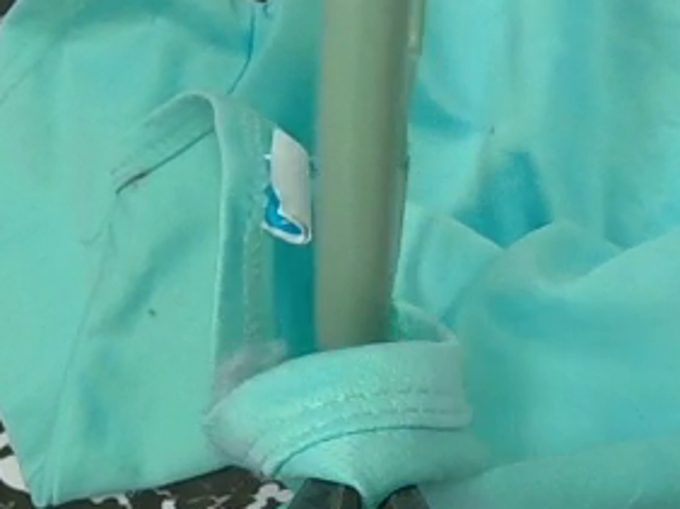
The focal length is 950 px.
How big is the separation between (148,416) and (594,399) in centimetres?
14.8

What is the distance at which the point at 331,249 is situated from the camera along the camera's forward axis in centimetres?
13.2

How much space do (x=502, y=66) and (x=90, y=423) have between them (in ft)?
0.57

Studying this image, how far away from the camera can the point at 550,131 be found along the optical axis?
0.28m

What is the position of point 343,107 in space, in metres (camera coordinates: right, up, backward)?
(0.001, 0.018, -0.122)

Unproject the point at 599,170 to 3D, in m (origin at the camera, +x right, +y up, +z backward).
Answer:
(0.074, 0.024, -0.272)

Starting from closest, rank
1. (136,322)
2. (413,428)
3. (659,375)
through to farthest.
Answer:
(413,428) < (659,375) < (136,322)

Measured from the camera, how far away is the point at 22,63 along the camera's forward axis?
333 millimetres

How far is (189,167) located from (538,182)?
0.341 feet

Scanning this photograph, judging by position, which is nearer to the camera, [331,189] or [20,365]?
[331,189]

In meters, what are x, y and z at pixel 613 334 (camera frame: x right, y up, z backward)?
(0.065, -0.019, -0.222)

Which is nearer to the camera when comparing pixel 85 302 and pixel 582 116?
pixel 582 116

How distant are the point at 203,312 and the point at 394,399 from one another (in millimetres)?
178

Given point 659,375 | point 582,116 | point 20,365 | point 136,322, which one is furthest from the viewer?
point 20,365

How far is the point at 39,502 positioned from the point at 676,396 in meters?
0.21

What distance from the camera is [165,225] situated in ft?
0.97

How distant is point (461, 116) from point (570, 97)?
0.115ft

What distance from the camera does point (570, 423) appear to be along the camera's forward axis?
223mm

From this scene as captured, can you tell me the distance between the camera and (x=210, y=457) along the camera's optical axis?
30.1 cm

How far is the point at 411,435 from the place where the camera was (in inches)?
4.94

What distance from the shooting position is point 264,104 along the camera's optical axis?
30.2cm

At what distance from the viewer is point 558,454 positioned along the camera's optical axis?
0.21 metres

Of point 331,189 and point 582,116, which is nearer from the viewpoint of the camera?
point 331,189
